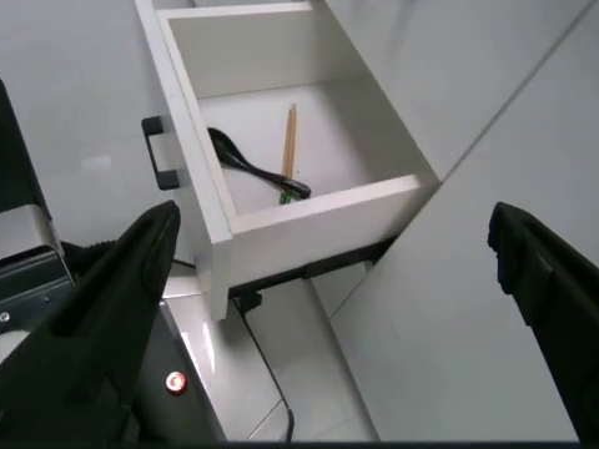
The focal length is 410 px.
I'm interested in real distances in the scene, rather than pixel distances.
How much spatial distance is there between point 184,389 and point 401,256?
336mm

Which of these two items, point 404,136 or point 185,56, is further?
point 404,136

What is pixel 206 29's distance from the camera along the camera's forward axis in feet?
1.737

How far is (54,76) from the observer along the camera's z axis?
3.611 ft

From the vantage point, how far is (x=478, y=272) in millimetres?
364

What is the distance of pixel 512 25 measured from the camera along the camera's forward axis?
27.7 centimetres

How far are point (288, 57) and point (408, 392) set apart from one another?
20.15 inches

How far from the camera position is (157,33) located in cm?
43.8

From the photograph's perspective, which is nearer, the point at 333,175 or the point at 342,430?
the point at 333,175

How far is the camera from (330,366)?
803 mm

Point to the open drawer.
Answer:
[192,112]

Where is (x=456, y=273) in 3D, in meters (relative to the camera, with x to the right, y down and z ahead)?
(0.153, 0.049, 0.393)

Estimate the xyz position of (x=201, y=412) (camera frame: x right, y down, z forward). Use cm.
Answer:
(-13.0, 24.9, 53.4)

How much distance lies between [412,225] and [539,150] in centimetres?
17.9

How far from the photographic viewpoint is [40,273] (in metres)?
0.383

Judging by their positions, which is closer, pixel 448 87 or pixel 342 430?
pixel 448 87

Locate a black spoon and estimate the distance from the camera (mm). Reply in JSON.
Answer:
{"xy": [232, 152], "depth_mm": 575}

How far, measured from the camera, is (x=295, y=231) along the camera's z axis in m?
0.412

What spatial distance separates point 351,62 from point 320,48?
73 millimetres
